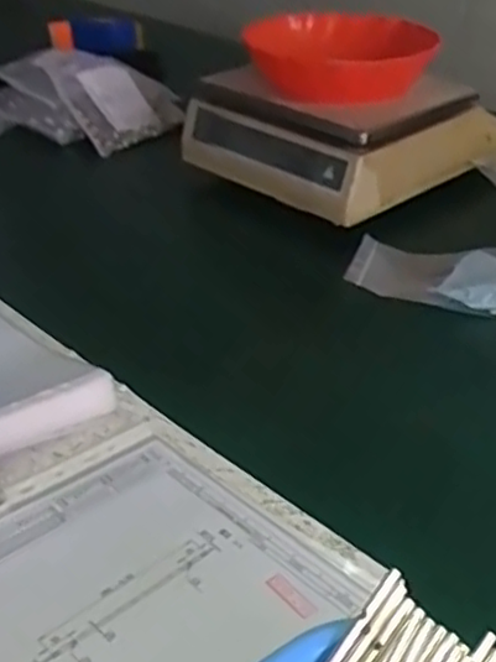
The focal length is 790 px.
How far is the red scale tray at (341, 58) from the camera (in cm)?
89.6
